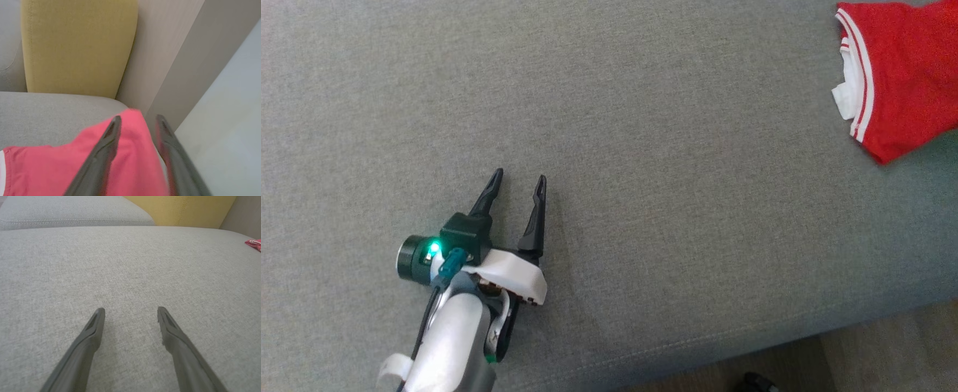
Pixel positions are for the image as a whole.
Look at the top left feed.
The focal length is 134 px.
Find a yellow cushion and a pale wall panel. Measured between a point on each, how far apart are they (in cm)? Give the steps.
Yellow cushion: at (77, 46), depth ≈ 35.2 cm
Pale wall panel: at (169, 54), depth ≈ 32.4 cm
Difference in the image plane ≈ 24.0 cm
Depth difference = 35.2 − 32.4 = 2.8 cm
Straight-line distance = √(difference in the image plane² + depth difference²) = √(24.0² + 2.8²) = 24.2 cm
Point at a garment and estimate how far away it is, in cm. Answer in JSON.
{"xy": [44, 169], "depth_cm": 17.6}
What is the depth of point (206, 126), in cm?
46.8
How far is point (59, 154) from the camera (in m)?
0.198
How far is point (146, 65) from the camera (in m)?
0.396
